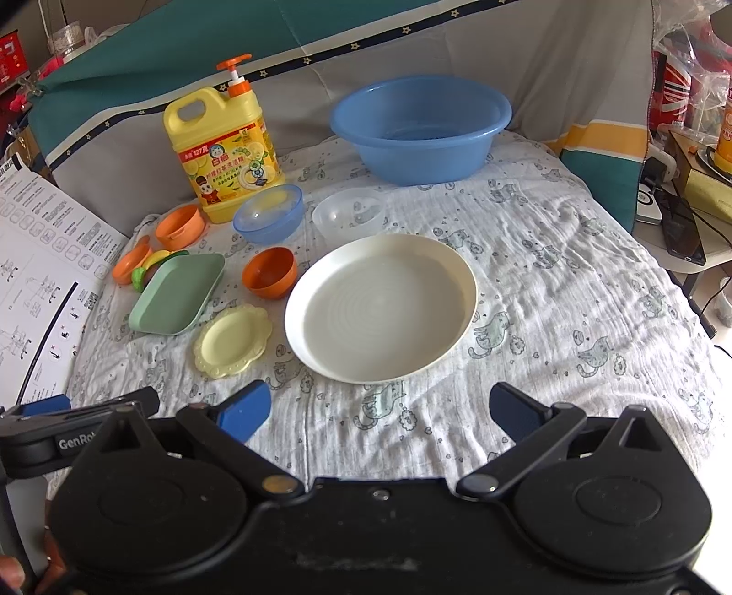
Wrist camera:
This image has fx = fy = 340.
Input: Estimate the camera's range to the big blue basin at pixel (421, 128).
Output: ~57.4 centimeters
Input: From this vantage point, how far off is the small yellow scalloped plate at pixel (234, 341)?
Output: ~34.8 centimeters
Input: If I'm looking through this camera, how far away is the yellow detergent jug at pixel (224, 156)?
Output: ~44.0 centimeters
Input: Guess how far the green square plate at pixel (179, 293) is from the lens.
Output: ~42.2 centimeters
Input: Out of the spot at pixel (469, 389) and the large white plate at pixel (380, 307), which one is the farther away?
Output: the large white plate at pixel (380, 307)
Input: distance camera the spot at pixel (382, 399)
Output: ~27.6 centimeters
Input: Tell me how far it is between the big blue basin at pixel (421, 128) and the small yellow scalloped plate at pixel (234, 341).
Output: ~49.2 centimeters
